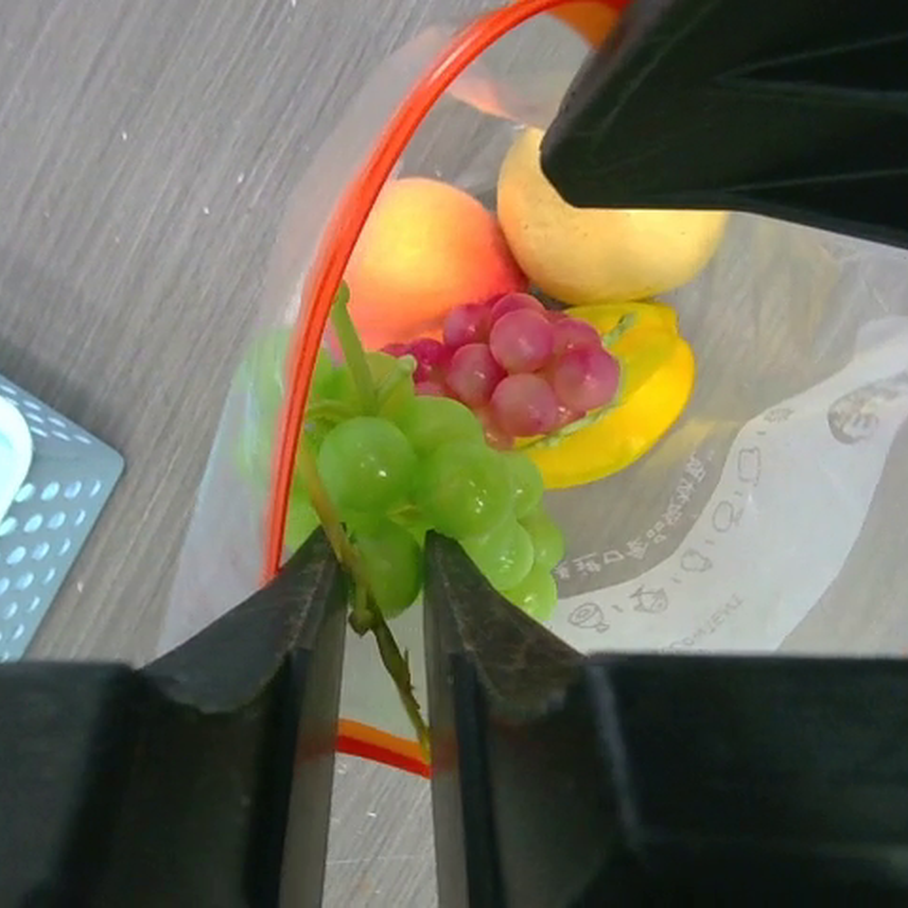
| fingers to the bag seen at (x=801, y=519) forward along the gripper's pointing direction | 0.086 m. |
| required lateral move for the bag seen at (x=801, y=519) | Right. |
